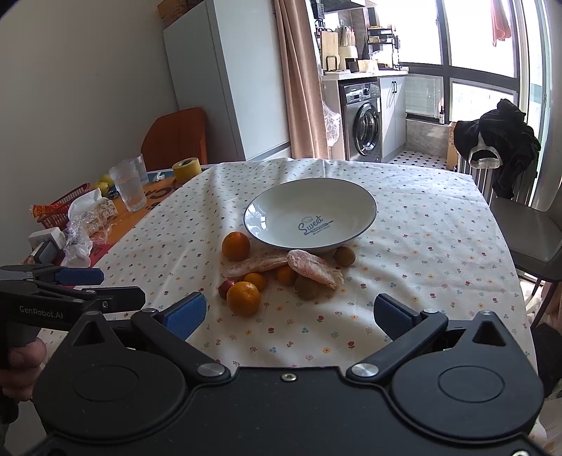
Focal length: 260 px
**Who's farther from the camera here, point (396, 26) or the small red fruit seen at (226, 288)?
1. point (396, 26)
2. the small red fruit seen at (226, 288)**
1

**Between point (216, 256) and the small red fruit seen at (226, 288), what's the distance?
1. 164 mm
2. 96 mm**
2

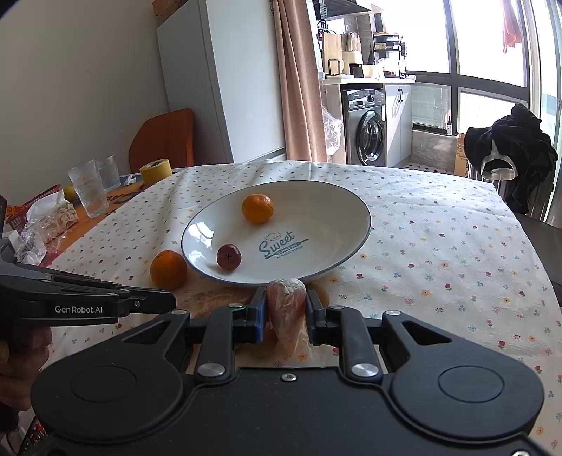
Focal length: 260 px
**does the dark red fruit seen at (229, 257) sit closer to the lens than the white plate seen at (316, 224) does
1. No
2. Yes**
2

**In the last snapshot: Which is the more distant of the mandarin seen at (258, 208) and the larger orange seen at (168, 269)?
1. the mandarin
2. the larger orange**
1

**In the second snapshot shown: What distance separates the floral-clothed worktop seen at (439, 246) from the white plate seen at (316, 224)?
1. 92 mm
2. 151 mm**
2

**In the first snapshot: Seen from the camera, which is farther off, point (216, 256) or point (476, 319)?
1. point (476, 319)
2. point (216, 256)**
2

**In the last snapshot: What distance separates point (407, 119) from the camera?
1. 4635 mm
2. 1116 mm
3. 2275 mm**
3

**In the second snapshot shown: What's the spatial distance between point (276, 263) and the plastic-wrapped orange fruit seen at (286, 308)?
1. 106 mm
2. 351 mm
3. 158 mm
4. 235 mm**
3

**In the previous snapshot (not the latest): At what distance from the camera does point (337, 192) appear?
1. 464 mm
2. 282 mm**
1

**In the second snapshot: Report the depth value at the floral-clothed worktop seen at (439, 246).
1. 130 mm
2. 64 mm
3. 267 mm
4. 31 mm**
3

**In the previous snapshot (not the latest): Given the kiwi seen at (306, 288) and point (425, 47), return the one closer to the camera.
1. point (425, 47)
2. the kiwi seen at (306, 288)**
2

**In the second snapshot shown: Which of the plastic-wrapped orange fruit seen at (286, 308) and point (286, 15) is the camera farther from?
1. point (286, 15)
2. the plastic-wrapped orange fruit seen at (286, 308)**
1

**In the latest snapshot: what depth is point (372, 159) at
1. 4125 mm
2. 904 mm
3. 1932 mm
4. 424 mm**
3

